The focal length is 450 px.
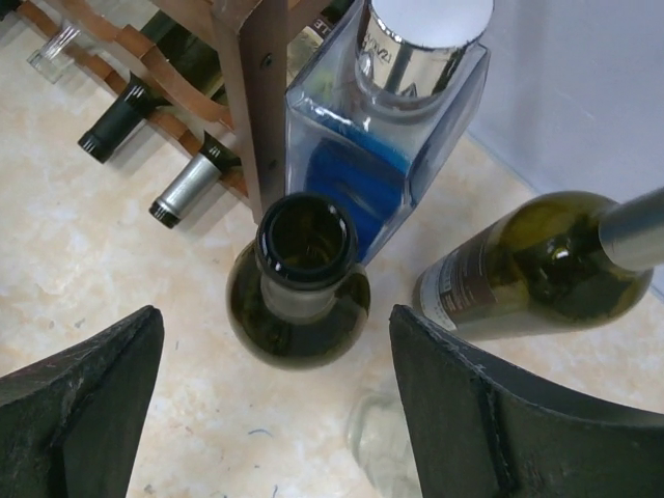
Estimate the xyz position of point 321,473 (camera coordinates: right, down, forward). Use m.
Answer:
(-0.010, 0.189, 0.374)

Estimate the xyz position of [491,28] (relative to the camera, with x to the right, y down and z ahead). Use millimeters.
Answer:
(131, -182, 384)

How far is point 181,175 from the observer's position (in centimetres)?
38.1

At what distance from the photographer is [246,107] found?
215mm

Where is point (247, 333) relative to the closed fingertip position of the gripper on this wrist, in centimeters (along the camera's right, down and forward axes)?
(-2.3, 2.0, 7.0)

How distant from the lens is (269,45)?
19.1 centimetres

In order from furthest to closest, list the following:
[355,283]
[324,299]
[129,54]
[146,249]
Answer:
[146,249]
[129,54]
[355,283]
[324,299]

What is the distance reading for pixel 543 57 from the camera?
0.374 m

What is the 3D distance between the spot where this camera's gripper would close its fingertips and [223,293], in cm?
26.8

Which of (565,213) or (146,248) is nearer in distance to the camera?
(565,213)

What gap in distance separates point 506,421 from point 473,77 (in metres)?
0.122

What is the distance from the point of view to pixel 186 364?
0.384m

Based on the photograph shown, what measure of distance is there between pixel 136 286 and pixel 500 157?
1.230ft

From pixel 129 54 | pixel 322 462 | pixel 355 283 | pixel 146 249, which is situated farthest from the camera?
pixel 146 249

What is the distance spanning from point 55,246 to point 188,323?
147 mm

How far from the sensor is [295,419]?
1.256ft

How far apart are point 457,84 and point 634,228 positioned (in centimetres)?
10.1

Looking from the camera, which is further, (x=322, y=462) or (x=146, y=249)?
(x=146, y=249)

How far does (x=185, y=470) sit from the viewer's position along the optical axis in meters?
0.363

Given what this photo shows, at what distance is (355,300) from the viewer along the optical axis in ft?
0.698

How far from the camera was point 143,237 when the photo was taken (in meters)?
0.407

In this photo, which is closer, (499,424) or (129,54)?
(499,424)

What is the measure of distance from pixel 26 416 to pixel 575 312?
237 mm

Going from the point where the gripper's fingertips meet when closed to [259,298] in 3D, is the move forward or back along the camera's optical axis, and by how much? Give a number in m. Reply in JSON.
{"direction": "forward", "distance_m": 0.055}

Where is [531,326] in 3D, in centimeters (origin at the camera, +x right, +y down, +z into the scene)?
(11.0, 4.3, 26.1)

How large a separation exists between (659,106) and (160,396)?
1.457 ft

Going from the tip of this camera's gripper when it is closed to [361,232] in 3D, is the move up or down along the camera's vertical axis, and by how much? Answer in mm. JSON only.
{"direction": "up", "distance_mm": 28}
